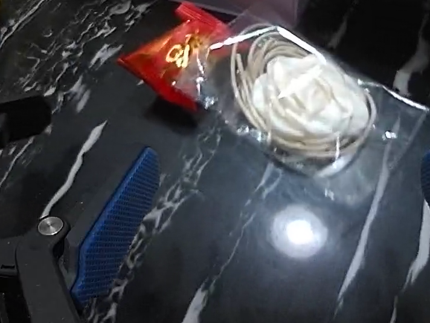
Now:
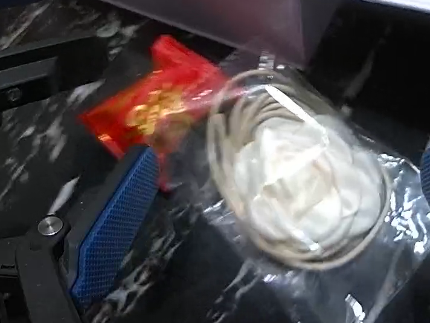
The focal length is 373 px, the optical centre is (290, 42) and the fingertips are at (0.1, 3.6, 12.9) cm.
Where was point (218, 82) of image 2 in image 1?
[231, 33]
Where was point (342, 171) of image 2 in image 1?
[336, 88]
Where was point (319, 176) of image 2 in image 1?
[320, 90]
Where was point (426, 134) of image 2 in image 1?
[393, 69]
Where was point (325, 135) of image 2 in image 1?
[321, 63]
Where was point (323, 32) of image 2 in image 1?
[306, 4]
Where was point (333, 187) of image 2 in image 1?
[332, 98]
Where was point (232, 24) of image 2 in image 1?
out of view
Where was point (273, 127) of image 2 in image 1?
[281, 60]
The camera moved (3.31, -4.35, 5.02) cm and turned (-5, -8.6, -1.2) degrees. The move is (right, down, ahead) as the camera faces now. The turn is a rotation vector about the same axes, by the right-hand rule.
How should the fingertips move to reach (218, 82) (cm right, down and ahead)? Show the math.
Match in image 1: (231, 33)
Lens distortion: small
With the camera's turn undone = (231, 33) rotated by (5, 8.6, 1.2) degrees = (288, 0)
Disparity in y = 0 - 82 = -82 px
Pixels from centre = 0 - 42 = -42 px
Depth = (focal length * move down - pixels from centre * move ahead) / disparity = (373 * (-4.35) - (-42) * 5.02) / (-82) = (-1622.55 - (-210.84)) / (-82) = -1411.71 / (-82) = 17.2 cm
Right of the camera = (x - centre x) * depth / focal length = (218 - 290) * 17.2 / 373 = -3.3 cm
Down from the camera = (y - centre y) * depth / focal length = (82 - 42) * 17.2 / 373 = 1.8 cm
From the fingertips = (right, down, depth) - fingertips = (-3.3, 1.8, 17.2) - (0.1, 3.6, 12.9) = (-3.4, -1.8, 4.3) cm
Is that point where the fingertips would close? no
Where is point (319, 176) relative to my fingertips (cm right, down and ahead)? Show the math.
Match in image 1: (320, 90)
Lens distortion: small
With the camera's turn undone = (320, 90) rotated by (5, 8.6, 1.2) degrees = (376, 59)
Disparity in y = 59 - 176 = -117 px
Pixels from centre = 59 - 42 = 17 px
Depth = (focal length * move down - pixels from centre * move ahead) / disparity = (373 * (-4.35) - 17 * 5.02) / (-117) = (-1622.55 - 85.34) / (-117) = -1707.89 / (-117) = 14.6 cm
Right of the camera ~ 1.2 cm
Down from the camera ~ 5.5 cm
From the fingertips = (right, down, depth) - fingertips = (1.2, 5.5, 14.6) - (0.1, 3.6, 12.9) = (1.1, 1.9, 1.7) cm
Is that point where the fingertips would close? no
